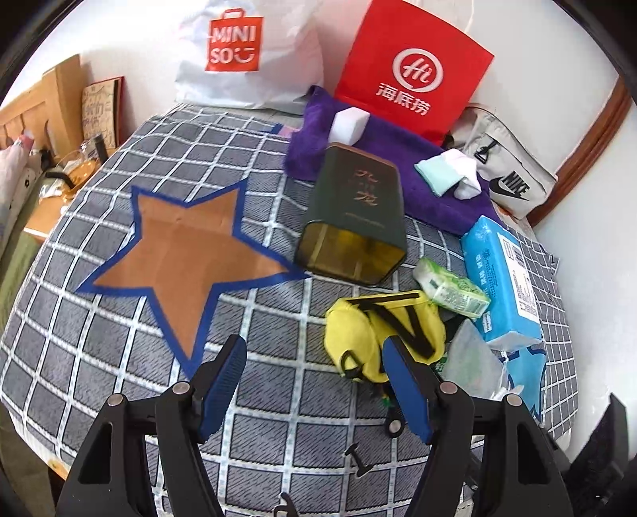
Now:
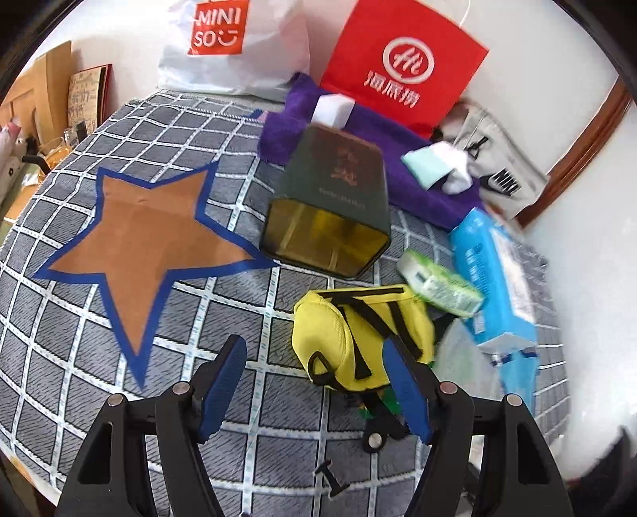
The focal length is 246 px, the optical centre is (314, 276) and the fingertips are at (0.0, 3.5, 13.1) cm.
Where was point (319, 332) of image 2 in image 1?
[348, 333]
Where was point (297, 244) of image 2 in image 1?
[325, 257]
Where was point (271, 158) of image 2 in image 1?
[297, 175]
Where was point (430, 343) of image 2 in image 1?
[442, 342]
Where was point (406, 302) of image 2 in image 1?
[421, 306]
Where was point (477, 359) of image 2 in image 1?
[485, 356]
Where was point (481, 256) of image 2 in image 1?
[489, 261]
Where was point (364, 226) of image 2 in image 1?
[384, 243]
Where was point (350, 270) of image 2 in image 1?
[372, 278]
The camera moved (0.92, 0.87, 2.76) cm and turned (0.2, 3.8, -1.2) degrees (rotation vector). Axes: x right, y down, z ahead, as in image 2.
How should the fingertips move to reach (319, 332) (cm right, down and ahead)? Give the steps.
Match in image 1: (348, 333)
Lens distortion: too large to triangulate
Estimated depth ≈ 13.7 cm
Right of the camera = (x − centre x) × depth / focal length = (319 − 314) × 13.7 / 246 = 0.3 cm
Down from the camera = (y − centre y) × depth / focal length = (332 − 276) × 13.7 / 246 = 3.1 cm
Offset = (right, down, depth) − fingertips = (0.3, 3.1, 13.7) − (0.0, 3.5, 13.1) = (0.3, -0.4, 0.6) cm
If I closed now, would that point be between the fingertips? maybe
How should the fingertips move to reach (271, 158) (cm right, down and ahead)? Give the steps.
Match in image 1: (297, 175)
Lens distortion: too large to triangulate
Estimated depth ≈ 22.9 cm
Right of the camera ≈ -4.4 cm
Down from the camera ≈ -12.1 cm
Offset = (right, down, depth) − fingertips = (-4.4, -12.1, 22.9) − (0.0, 3.5, 13.1) = (-4.4, -15.6, 9.8) cm
If I closed now, would that point be between the fingertips? no
